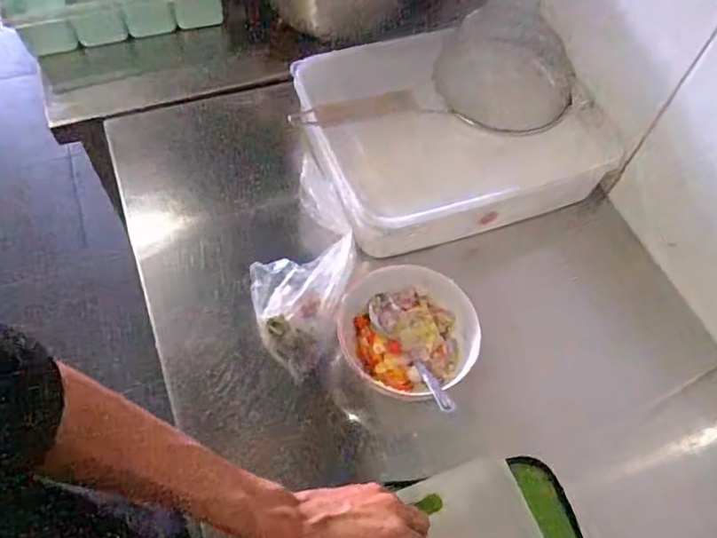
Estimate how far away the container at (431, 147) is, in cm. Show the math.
Endpoints: (320, 166), (588, 94)
Actual span ≈ 35.2 cm
Span in pixels = sqrt((588 - 320)^2 + (166 - 94)^2) = 278 px
Focal length ≈ 590 px
Depth = focal length * actual span / span in pixels = 590 * 35.2 / 278 = 74.7 cm
